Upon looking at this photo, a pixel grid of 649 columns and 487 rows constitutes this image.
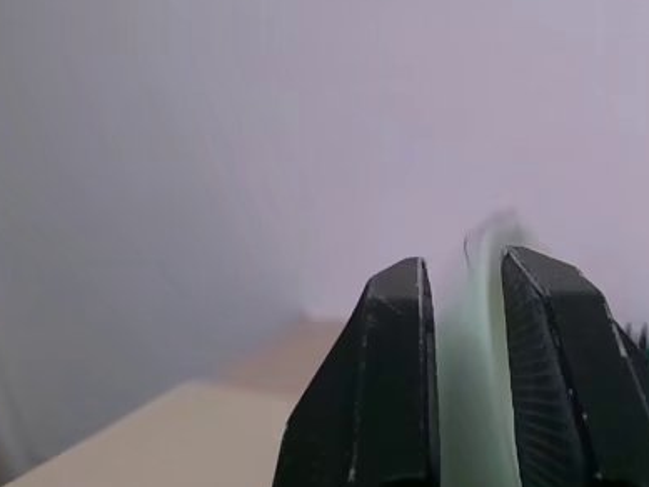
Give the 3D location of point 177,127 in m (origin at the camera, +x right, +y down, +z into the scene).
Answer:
(-0.195, -0.156, 0.909)

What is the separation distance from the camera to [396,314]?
0.07m

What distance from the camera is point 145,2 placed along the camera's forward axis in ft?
2.85

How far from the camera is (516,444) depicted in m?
0.08

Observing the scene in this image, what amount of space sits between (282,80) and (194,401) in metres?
0.39

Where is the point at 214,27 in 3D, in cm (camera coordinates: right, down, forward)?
(-13.4, -26.6, 82.5)

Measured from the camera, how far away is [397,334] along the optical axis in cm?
7.1

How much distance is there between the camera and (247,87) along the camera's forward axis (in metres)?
0.82

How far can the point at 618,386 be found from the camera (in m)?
0.06

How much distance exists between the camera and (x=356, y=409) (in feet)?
0.21

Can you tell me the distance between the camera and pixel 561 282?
0.249 feet

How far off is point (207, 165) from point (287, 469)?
0.86 meters

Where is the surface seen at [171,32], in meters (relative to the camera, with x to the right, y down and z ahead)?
(-0.194, -0.270, 0.863)

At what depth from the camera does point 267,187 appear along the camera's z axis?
85.6 centimetres
